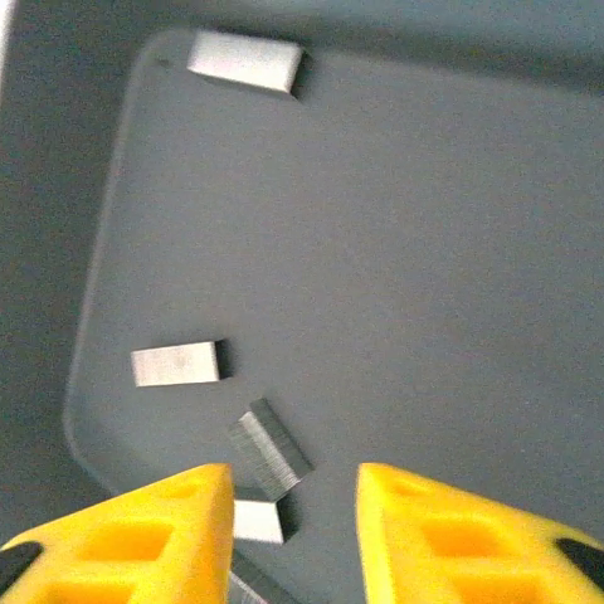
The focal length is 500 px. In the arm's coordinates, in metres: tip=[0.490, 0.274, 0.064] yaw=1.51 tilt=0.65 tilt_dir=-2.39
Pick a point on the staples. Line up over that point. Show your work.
Staples: at (269, 451)
Going straight down, the gripper lands at: (374, 430)
Gap right in the image ≈ -0.033 m
Gap up in the image ≈ -0.011 m
Image right, in the arm's axes = (cos(yaw), sin(yaw)) = (cos(1.51), sin(1.51)) = (0.061, 0.998)
Image up, in the arm's axes = (-sin(yaw), cos(yaw)) = (-0.998, 0.061)
Move = gap right · image right + gap up · image up = -0.033 · (0.061, 0.998) + (-0.011) · (-0.998, 0.061) = (0.009, -0.034) m
New position = tip + move = (0.490, 0.274) + (0.009, -0.034) = (0.499, 0.240) m
Length of the move = √(0.009² + (-0.034)²) = 0.035 m
Lined up to begin with (within 0.02 m)? 0.035 ≥ 0.02, so no
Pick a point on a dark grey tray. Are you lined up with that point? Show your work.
Dark grey tray: at (480, 277)
Going straight down, the gripper lands at: (374, 430)
Gap right in the image ≈ 0.027 m
Gap up in the image ≈ 0.040 m
Image right, in the arm's axes = (cos(yaw), sin(yaw)) = (cos(1.51), sin(1.51)) = (0.061, 0.998)
Image up, in the arm's axes = (-sin(yaw), cos(yaw)) = (-0.998, 0.061)
Move = gap right · image right + gap up · image up = 0.027 · (0.061, 0.998) + 0.040 · (-0.998, 0.061) = (-0.038, 0.029) m
New position = tip + move = (0.490, 0.274) + (-0.038, 0.029) = (0.452, 0.303) m
Length of the move = √((-0.038)² + 0.029²) = 0.048 m
Lined up (within 0.02 m)? 0.048 ≥ 0.02, so no
